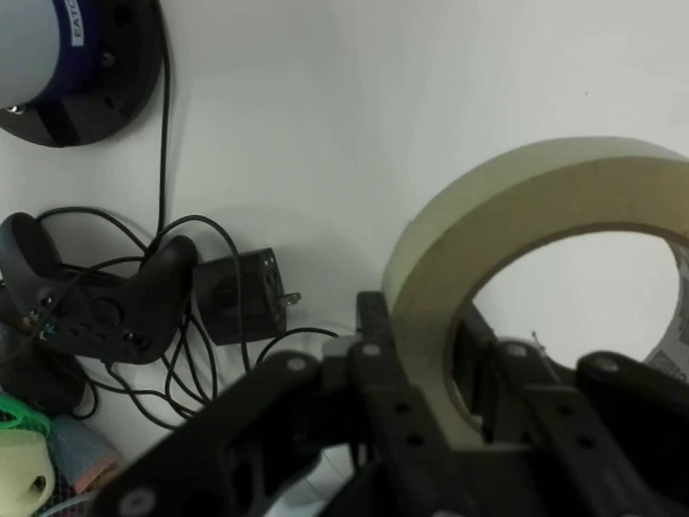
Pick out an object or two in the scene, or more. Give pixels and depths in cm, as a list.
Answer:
- black controller (100, 301): 36.5 cm
- plug adapter (221, 299): 35.3 cm
- tape (613, 190): 12.8 cm

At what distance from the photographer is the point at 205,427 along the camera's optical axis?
0.319 feet

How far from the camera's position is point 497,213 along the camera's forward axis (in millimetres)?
132

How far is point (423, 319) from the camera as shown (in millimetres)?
146

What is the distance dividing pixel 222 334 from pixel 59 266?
0.482 ft

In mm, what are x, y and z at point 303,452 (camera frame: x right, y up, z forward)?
(-10, -45, 121)

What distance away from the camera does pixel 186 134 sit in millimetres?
359

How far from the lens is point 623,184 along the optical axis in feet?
0.419

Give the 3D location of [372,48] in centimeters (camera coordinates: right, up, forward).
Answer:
(1.7, 12.9, 32.5)

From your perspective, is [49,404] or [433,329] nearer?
[433,329]

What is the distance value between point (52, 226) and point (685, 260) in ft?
1.339

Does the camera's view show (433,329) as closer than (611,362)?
No

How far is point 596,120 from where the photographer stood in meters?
0.332

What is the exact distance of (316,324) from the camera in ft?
1.359

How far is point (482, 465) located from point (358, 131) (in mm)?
281

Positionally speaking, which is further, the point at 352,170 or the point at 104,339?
the point at 104,339

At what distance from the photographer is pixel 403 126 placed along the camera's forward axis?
34.3 cm

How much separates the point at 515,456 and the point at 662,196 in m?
0.074
